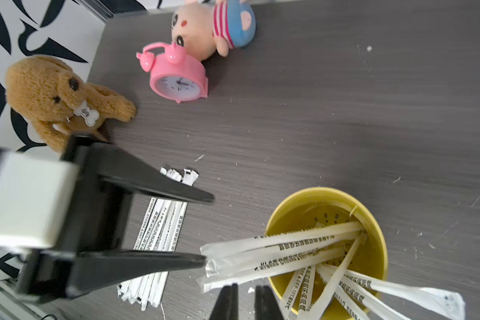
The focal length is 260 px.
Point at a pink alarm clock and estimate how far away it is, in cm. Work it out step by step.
Position in the image: (178, 81)
Edges: (149, 84), (198, 61)
Span in the image = √((198 − 149)² + (84 − 61)²) = 54 px
Actual span ≈ 9.9 cm
Distance = focal length × actual span ÷ span in the image = 260 × 9.9 ÷ 54 = 47.7 cm
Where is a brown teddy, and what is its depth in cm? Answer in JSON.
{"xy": [64, 105], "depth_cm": 48.1}
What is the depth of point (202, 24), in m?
0.48
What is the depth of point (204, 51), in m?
0.50
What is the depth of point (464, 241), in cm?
32.6
